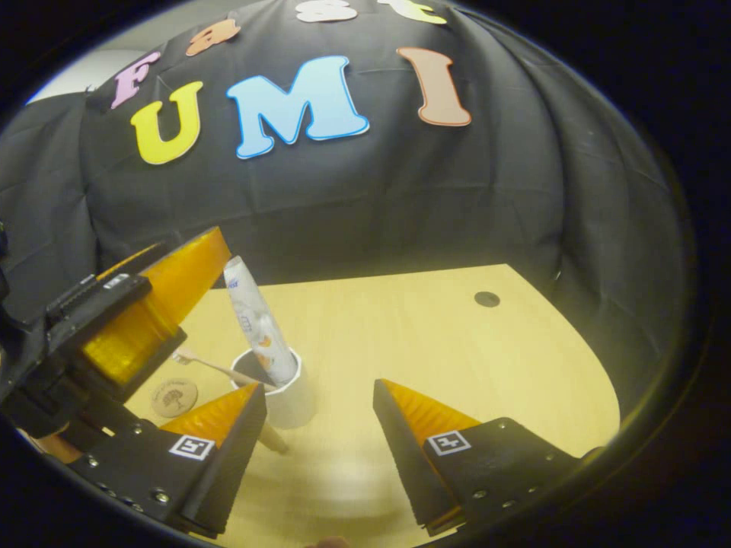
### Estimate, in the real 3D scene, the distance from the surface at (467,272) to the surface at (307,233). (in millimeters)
423 mm

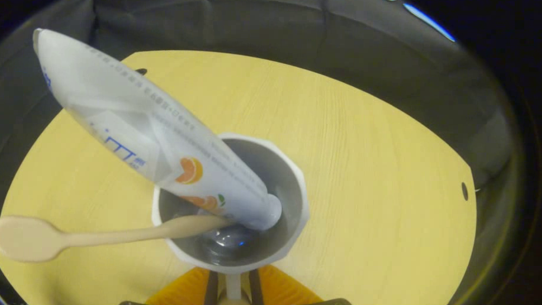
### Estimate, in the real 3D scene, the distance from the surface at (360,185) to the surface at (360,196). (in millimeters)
18 mm

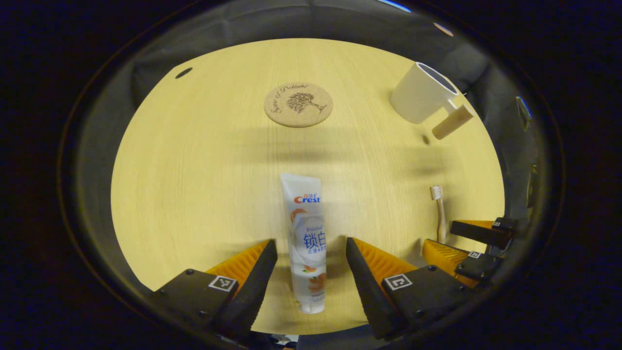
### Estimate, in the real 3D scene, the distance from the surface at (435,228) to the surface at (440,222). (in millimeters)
13 mm

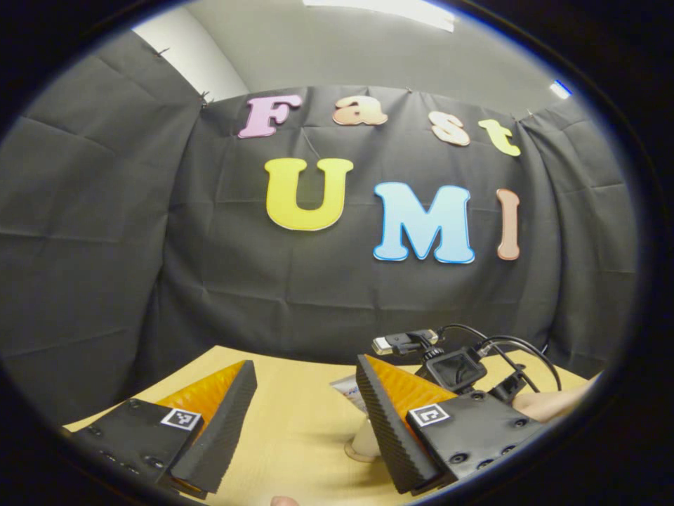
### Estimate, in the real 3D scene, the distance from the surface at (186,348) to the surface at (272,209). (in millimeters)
863 mm

